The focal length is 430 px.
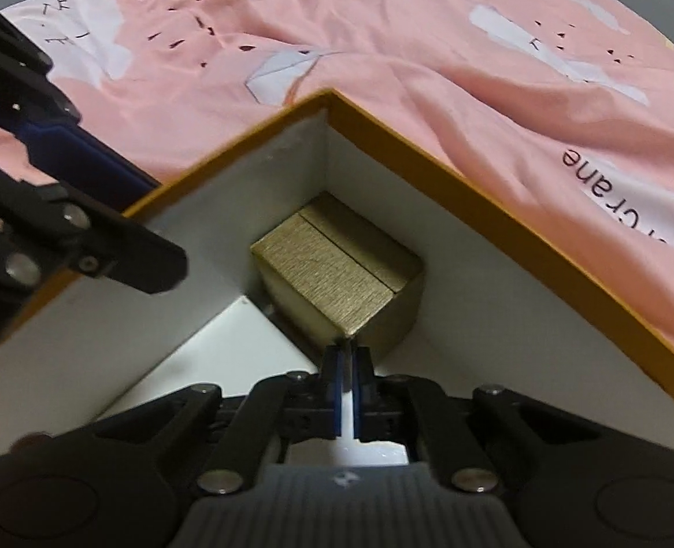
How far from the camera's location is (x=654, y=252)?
223 mm

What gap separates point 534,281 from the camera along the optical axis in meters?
0.123

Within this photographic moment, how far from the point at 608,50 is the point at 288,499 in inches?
27.19

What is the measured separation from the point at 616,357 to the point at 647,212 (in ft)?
0.793

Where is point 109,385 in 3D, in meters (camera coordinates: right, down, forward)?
(-0.097, 0.049, 0.163)

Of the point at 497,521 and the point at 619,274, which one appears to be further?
the point at 619,274

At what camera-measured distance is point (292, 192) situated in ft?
0.560

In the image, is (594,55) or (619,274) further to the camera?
(594,55)

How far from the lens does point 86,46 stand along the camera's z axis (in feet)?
0.970

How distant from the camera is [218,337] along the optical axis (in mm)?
189

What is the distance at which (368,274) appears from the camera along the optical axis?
0.170 m

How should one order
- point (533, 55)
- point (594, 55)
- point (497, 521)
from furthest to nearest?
point (594, 55) → point (533, 55) → point (497, 521)

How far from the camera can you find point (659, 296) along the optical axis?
0.694 feet

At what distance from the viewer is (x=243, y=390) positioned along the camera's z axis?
0.178m

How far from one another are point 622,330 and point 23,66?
0.648 feet

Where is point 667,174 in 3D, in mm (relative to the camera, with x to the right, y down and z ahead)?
(282, -81, 283)

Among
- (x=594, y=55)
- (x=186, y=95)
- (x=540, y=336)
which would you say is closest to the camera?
(x=540, y=336)

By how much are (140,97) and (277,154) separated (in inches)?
8.09

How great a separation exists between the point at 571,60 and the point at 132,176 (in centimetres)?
50.1

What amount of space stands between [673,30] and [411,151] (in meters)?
1.735

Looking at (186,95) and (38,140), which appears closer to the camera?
(38,140)

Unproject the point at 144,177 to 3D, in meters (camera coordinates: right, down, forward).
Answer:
(-0.066, -0.032, 0.136)

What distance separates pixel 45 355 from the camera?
0.122 m
